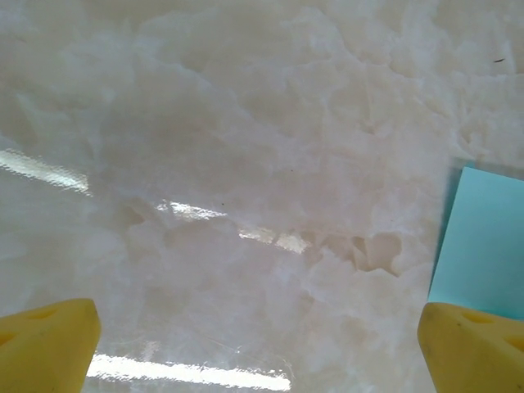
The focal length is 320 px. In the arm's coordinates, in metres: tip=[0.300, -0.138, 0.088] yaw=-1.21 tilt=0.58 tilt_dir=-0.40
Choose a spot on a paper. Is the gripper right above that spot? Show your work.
Paper: pixel (479, 272)
Where the gripper would land: (197, 260)
Gap right in the picture: about 0.211 m
Gap up in the picture: about -0.026 m
Picture right, in the arm's axes = (cos(yaw), sin(yaw)) = (cos(-1.21), sin(-1.21)) = (0.353, -0.936)
Picture up, in the arm's axes = (-sin(yaw), cos(yaw)) = (0.936, 0.353)
Move = gap right * picture right + gap up * picture up = 0.211 * (0.353, -0.936) + (-0.026) * (0.936, 0.353) = (0.050, -0.207) m
Target = tip + move = (0.300, -0.138) + (0.050, -0.207) = (0.350, -0.345) m
Distance to move = sqrt(0.050^2 + (-0.207)^2) = 0.213 m
Lined up (within 0.02 m)? 0.213 >= 0.02, so no
